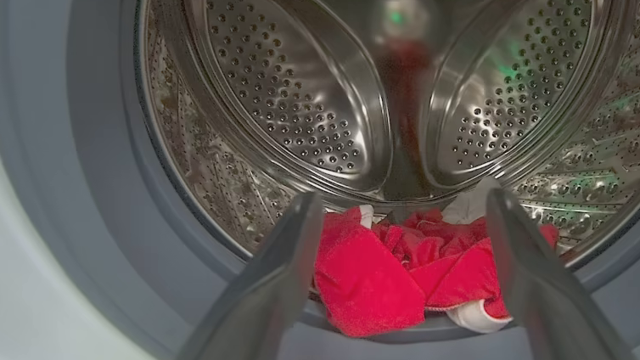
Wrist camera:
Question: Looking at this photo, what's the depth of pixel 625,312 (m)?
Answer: 0.198

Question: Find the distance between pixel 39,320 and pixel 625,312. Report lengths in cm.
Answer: 28.3

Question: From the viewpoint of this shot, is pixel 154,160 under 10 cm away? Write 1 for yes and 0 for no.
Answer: 0

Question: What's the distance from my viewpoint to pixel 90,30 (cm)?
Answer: 16.1

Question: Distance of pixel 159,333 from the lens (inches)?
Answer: 7.9

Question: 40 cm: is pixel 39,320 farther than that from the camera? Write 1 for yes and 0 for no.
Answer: 0

